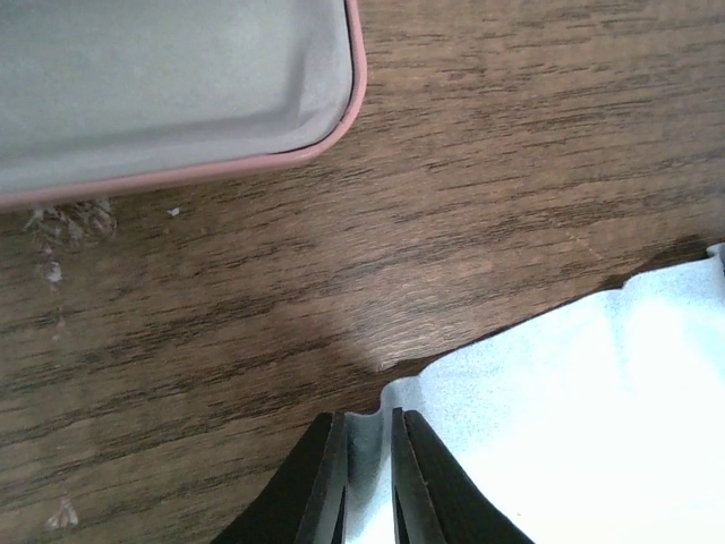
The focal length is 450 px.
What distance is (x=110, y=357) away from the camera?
0.084m

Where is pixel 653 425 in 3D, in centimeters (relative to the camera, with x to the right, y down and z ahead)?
(7.7, 4.1, 11.9)

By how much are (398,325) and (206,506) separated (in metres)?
0.055

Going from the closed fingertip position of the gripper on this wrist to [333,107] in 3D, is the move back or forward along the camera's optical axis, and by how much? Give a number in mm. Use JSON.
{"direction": "back", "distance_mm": 18}

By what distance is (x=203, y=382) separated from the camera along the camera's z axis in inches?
3.49

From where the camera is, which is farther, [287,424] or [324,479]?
[287,424]

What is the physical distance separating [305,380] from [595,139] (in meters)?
0.088

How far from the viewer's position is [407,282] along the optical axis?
98 millimetres

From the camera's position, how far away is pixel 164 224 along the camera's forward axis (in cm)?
8.3

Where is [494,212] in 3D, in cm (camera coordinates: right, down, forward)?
(2.9, -1.4, 10.1)

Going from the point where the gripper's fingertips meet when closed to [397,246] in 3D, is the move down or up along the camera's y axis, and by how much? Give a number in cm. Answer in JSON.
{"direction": "up", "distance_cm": 4.1}

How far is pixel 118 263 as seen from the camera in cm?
8.2

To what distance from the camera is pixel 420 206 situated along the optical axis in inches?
3.79

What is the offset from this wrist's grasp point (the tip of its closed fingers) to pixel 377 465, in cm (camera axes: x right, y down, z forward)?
(0.2, 0.7, 0.3)

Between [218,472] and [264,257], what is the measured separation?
0.046m

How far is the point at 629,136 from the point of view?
0.108 metres

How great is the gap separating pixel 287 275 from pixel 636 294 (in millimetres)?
88

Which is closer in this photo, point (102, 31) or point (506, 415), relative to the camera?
point (102, 31)

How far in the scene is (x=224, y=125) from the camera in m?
0.083

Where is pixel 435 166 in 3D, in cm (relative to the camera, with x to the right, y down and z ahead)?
(1.5, -2.4, 9.6)

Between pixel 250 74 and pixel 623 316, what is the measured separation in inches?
4.11

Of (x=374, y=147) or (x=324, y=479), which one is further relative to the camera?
(x=374, y=147)

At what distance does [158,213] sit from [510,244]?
0.075 m

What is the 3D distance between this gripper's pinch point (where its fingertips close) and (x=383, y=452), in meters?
0.007

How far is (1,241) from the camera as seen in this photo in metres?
0.077
